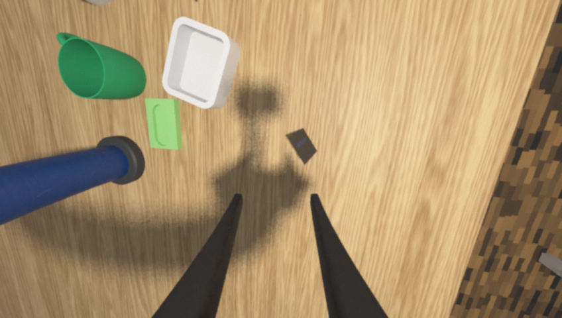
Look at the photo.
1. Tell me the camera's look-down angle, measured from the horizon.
72 deg
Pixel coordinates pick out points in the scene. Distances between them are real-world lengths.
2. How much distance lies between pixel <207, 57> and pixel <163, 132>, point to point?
15 centimetres
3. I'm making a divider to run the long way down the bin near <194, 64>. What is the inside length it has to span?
9 centimetres
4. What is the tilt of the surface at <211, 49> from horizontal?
0 deg
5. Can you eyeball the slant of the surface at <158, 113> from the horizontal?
2 deg
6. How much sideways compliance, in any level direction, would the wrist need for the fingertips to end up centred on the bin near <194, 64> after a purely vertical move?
19 centimetres
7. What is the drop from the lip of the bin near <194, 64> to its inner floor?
3 centimetres
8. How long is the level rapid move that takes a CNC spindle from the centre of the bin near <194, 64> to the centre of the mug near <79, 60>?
15 centimetres
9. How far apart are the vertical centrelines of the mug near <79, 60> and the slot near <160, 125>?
10 centimetres
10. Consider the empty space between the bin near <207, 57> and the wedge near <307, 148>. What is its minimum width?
12 centimetres
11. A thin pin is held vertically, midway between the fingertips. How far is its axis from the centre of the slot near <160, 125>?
24 centimetres
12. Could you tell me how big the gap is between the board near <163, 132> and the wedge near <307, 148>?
19 centimetres
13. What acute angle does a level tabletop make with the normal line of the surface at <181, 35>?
0 deg
